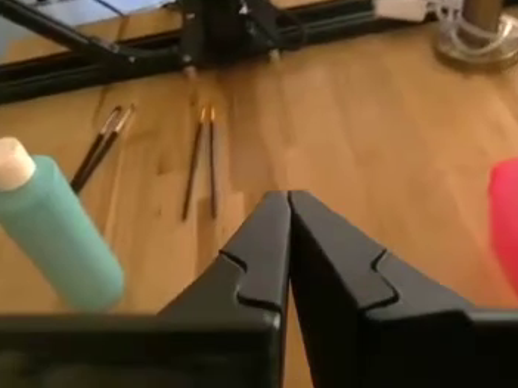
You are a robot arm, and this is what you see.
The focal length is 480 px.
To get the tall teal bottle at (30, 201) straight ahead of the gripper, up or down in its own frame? Down.
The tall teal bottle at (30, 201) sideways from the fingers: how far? 147 mm to the left.
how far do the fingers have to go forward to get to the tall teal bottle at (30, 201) About 165 mm.
